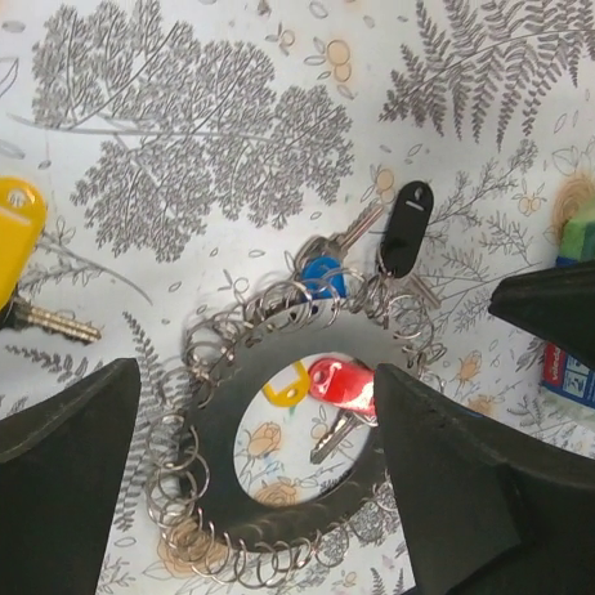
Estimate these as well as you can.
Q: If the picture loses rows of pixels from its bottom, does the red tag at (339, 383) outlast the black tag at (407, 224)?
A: No.
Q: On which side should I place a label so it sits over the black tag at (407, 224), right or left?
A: Right.
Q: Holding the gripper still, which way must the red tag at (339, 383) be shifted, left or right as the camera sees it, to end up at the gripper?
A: Left.
